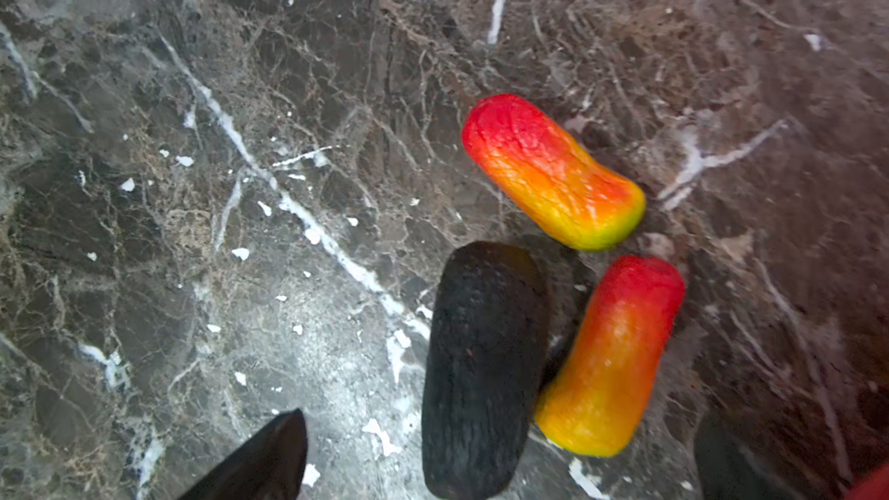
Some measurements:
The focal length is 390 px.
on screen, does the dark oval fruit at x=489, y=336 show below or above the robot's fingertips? above
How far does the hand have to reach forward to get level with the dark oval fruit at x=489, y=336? approximately 42 mm
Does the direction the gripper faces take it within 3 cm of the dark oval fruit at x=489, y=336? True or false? true
